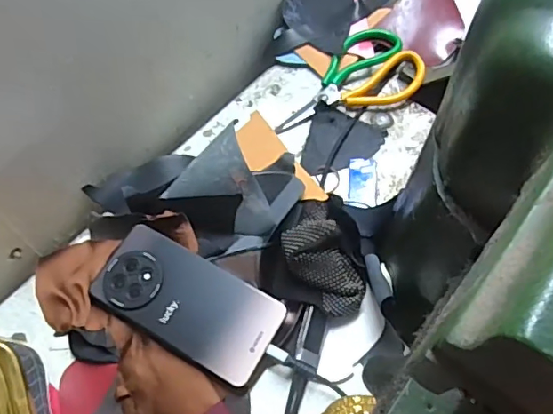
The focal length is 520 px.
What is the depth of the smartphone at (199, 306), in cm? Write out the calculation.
Edge pixels: (109, 259), (266, 350)
Real span across the line of sight ≈ 15.5 cm
Apparent span = sqrt((266 - 109)^2 + (350 - 259)^2) = 181 px
Depth = focal length * real span / apparent span = 520 * 15.5 / 181 = 44.5 cm
